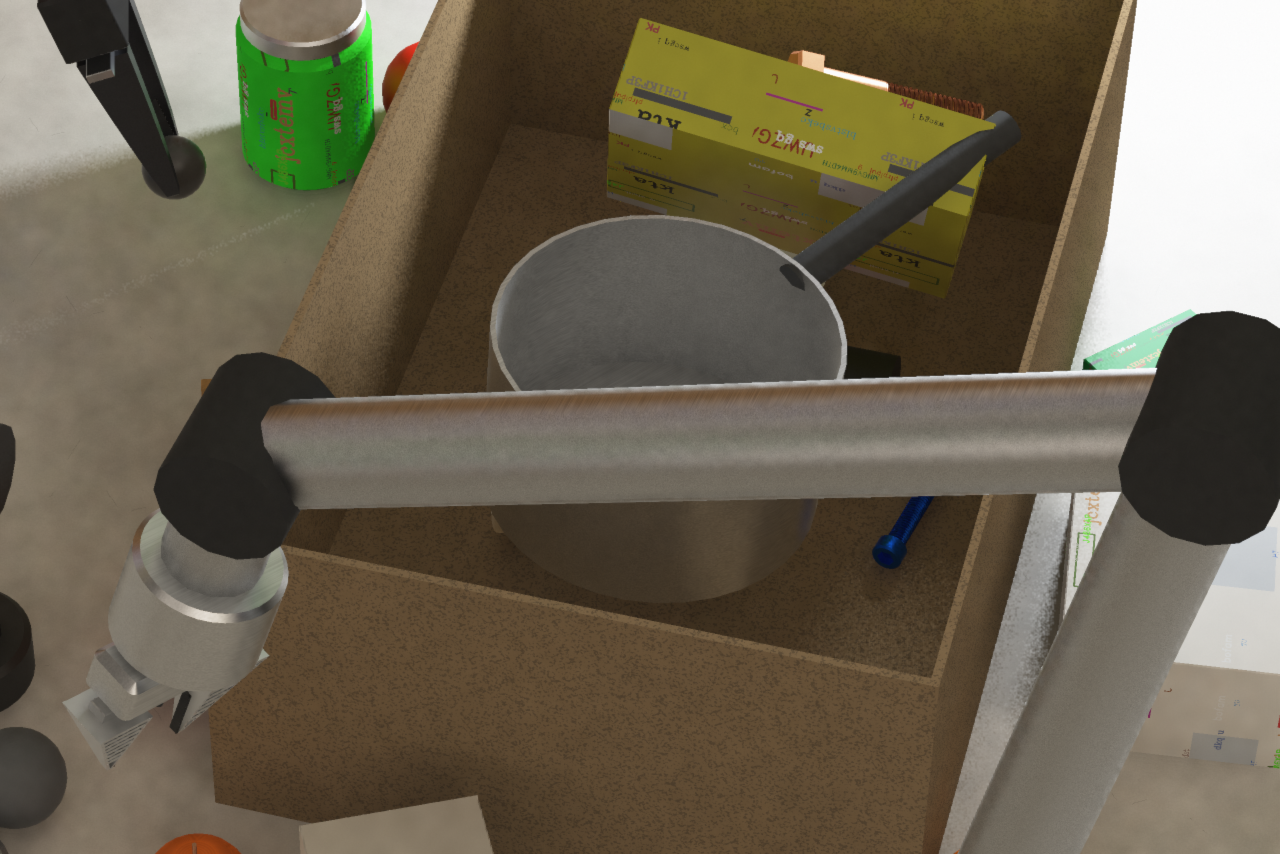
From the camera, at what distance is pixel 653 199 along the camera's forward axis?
8.890 ft

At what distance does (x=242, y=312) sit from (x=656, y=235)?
342mm

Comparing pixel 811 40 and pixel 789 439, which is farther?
pixel 811 40

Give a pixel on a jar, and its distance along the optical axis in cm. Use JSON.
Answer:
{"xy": [305, 90], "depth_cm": 278.4}

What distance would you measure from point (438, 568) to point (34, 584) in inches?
9.34

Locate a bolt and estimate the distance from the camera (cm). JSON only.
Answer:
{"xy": [900, 533], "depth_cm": 262.6}

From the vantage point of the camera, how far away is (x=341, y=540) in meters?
2.633

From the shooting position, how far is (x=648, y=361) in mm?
2617

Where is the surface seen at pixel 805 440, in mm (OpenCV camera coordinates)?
(68, 6, 1812)

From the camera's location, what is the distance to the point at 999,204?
283.8cm

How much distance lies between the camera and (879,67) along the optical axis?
2.783 m

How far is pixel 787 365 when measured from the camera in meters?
2.568

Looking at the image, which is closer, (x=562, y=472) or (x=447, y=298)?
(x=562, y=472)

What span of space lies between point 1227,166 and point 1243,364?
3.863ft

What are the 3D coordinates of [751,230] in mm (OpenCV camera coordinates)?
(68, -120, 2708)

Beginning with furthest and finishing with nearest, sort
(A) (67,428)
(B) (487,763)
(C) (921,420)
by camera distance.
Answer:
(A) (67,428), (B) (487,763), (C) (921,420)

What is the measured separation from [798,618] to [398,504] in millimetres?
696

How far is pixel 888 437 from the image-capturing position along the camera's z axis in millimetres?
1793

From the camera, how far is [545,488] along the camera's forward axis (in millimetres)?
1884
